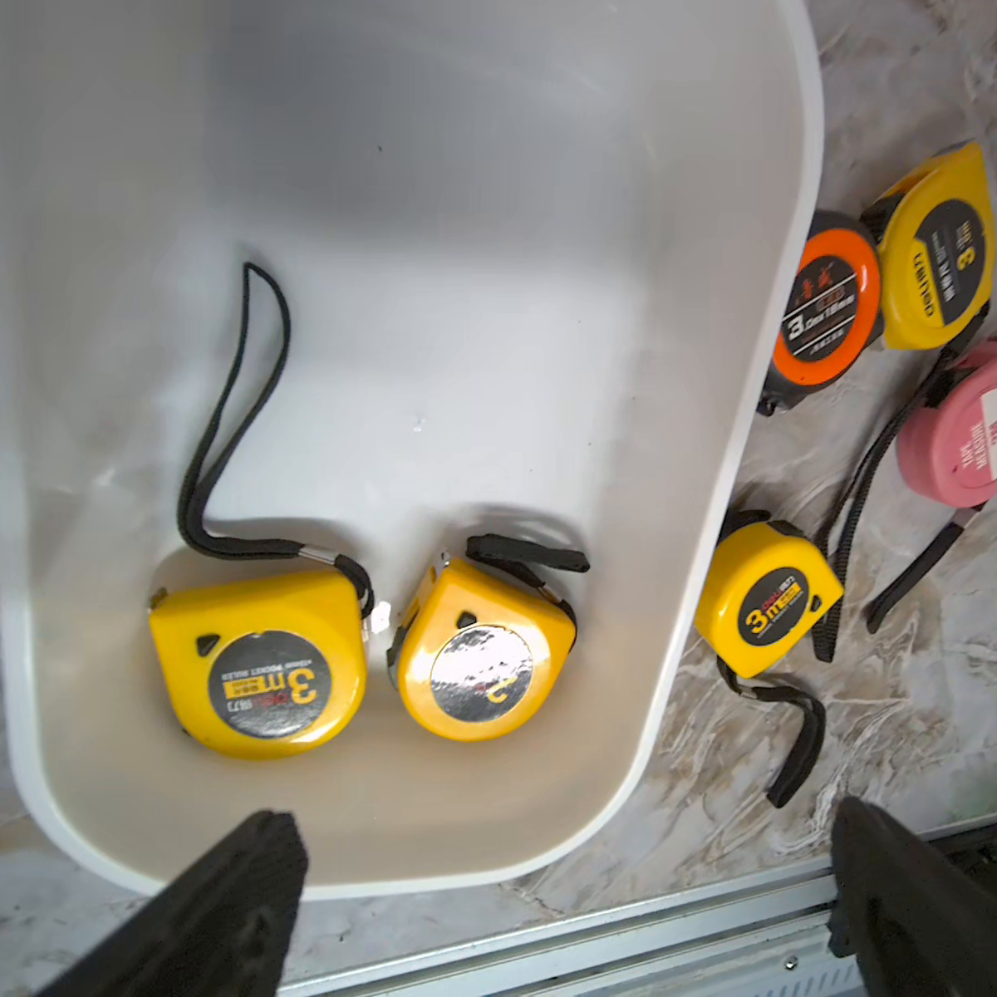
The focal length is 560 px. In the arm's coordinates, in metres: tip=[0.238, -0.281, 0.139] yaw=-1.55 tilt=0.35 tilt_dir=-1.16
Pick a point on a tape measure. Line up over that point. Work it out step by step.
Tape measure: pixel (485, 638)
Going straight down, the gripper lands at: (469, 575)
Error right in the picture ≈ 0.004 m
Error up in the picture ≈ -0.021 m
Picture right, in the arm's axes = (cos(yaw), sin(yaw)) = (cos(-1.55), sin(-1.55)) = (0.021, -1.000)
Picture up, in the arm's axes = (-sin(yaw), cos(yaw)) = (1.000, 0.021)
Move = error right × picture right + error up × picture up = 0.004 × (0.021, -1.000) + (-0.021) × (1.000, 0.021) = (-0.021, -0.004) m
Goal = tip + move = (0.238, -0.281) + (-0.021, -0.004) = (0.217, -0.285) m
Length of the move = √((-0.021)² + (-0.004)²) = 0.021 m
Already lined up (within 0.02 m)? 0.021 ≥ 0.02, so no
